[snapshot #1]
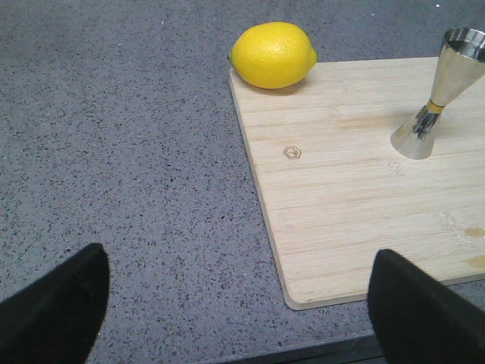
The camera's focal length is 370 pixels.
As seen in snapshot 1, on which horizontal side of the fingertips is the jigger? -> right
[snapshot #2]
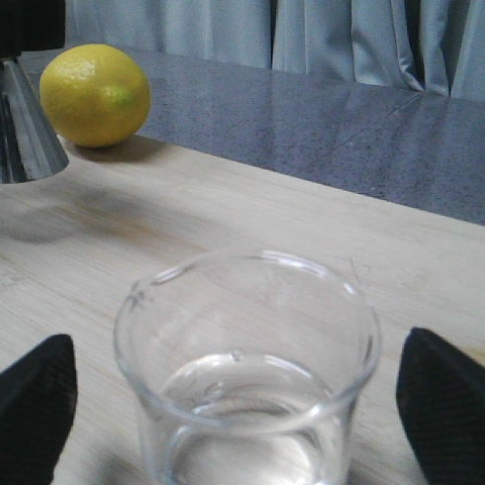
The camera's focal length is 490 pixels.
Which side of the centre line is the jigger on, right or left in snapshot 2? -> left
